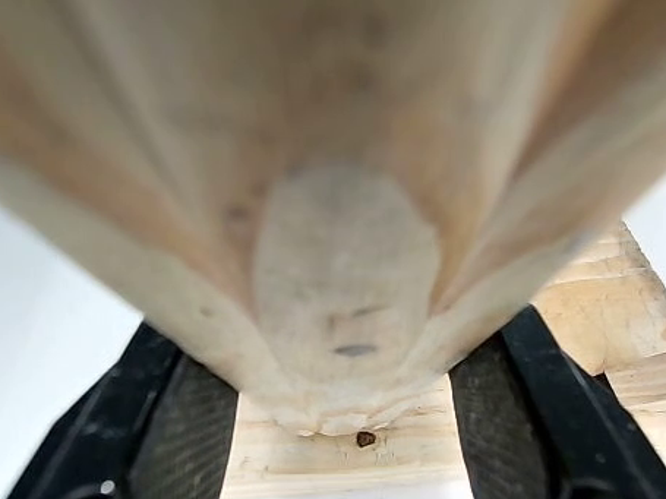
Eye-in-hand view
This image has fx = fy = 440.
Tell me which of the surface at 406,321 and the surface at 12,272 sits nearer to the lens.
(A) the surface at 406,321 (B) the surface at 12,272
A
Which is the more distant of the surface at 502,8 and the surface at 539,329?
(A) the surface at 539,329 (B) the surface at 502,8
A
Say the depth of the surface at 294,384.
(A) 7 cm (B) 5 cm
A
